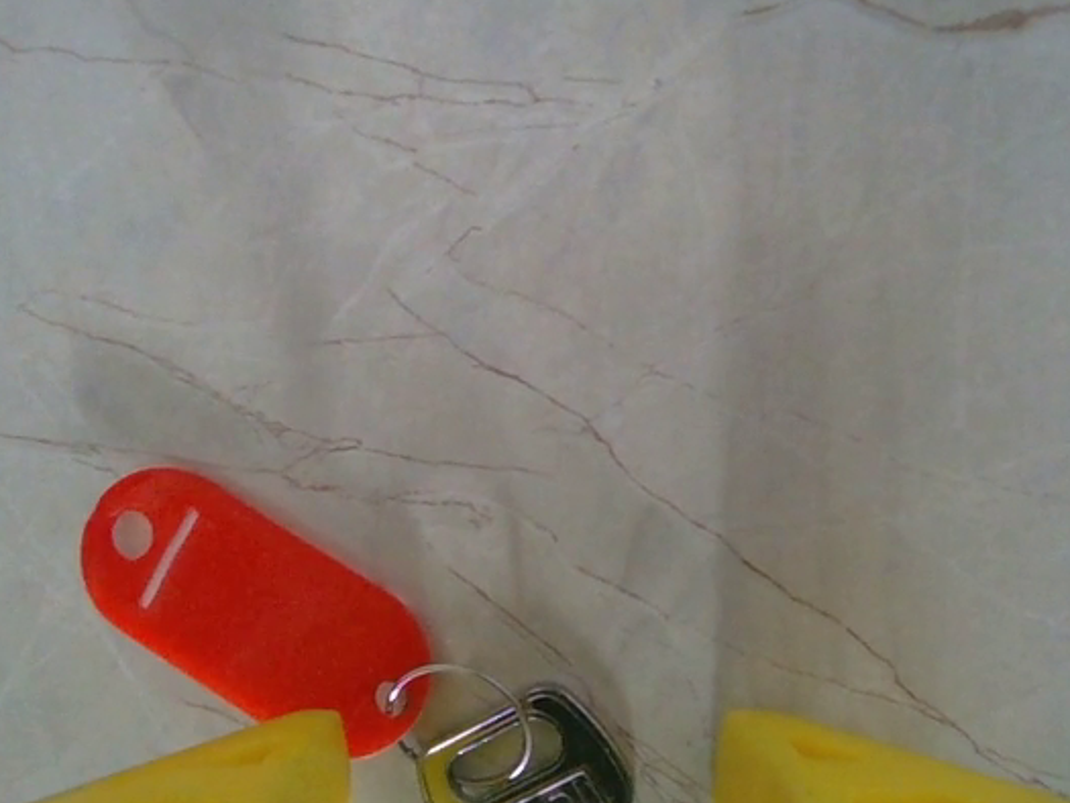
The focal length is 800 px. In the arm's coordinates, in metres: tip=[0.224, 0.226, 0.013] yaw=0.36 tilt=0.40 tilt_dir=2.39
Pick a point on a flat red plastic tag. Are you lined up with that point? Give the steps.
Flat red plastic tag: pixel (243, 608)
Where the gripper would land: (536, 737)
Gap right in the picture ≈ -0.036 m
Gap up in the picture ≈ 0.015 m
Picture right, in the arm's axes = (cos(yaw), sin(yaw)) = (cos(0.36), sin(0.36)) = (0.936, 0.352)
Picture up, in the arm's axes = (-sin(yaw), cos(yaw)) = (-0.352, 0.936)
Move = gap right × picture right + gap up × picture up = -0.036 × (0.936, 0.352) + 0.015 × (-0.352, 0.936) = (-0.039, 0.001) m
Target = tip + move = (0.224, 0.226) + (-0.039, 0.001) = (0.185, 0.227) m
Length of the move = √((-0.039)² + 0.001²) = 0.039 m
Lined up (within 0.02 m)? 0.039 ≥ 0.02, so no
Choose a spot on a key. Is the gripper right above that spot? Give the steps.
Key: pixel (526, 789)
Where the gripper would land: (536, 737)
Gap right in the picture ≈ -0.001 m
Gap up in the picture ≈ -0.006 m
Picture right, in the arm's axes = (cos(yaw), sin(yaw)) = (cos(0.36), sin(0.36)) = (0.936, 0.352)
Picture up, in the arm's axes = (-sin(yaw), cos(yaw)) = (-0.352, 0.936)
Move = gap right × picture right + gap up × picture up = -0.001 × (0.936, 0.352) + (-0.006) × (-0.352, 0.936) = (0.001, -0.006) m
Target = tip + move = (0.224, 0.226) + (0.001, -0.006) = (0.225, 0.220) m
Length of the move = √(0.001² + (-0.006)²) = 0.006 m
Lined up (within 0.02 m)? 0.006 < 0.02, so yes
